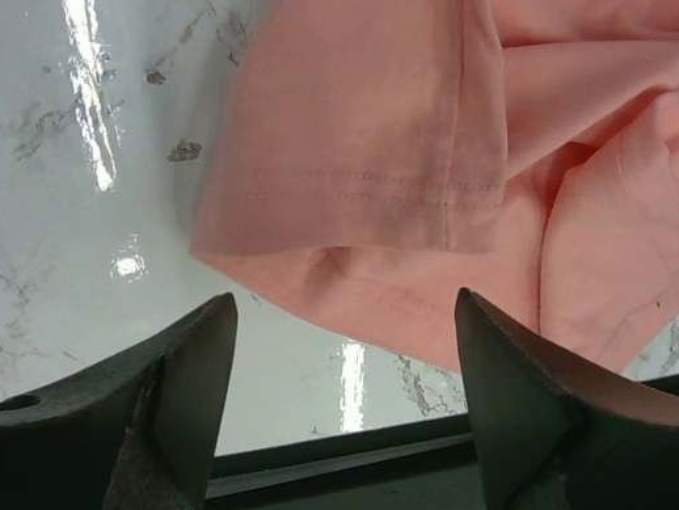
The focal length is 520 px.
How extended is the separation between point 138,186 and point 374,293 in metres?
0.096

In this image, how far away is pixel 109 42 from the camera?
0.150m

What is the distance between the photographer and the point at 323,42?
15.5cm

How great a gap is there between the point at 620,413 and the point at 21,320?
18.9cm

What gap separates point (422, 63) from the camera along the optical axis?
6.38 inches

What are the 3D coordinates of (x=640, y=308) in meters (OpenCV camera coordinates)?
(0.136, 0.024, 0.229)

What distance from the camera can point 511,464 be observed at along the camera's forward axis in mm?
99

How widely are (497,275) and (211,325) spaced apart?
13.6 centimetres

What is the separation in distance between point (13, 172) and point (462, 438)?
0.232 m

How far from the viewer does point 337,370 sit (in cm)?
22.5

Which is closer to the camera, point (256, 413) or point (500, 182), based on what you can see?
point (500, 182)

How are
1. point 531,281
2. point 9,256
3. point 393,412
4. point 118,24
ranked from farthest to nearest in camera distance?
point 393,412 → point 531,281 → point 9,256 → point 118,24

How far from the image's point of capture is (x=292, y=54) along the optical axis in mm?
155

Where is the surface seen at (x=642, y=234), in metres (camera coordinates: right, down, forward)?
(0.123, -0.008, 0.204)

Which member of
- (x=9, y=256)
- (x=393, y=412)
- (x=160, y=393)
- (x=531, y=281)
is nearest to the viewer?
(x=160, y=393)

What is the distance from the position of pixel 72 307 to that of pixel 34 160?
0.177ft

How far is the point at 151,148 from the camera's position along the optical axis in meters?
0.166

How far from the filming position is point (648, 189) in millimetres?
177

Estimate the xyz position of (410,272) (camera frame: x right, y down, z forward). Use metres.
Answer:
(0.028, 0.007, 0.203)

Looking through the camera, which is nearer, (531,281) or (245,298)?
(245,298)

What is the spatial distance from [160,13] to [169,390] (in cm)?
11.2

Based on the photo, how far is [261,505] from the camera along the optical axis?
0.820 ft

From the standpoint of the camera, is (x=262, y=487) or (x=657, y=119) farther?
(x=262, y=487)
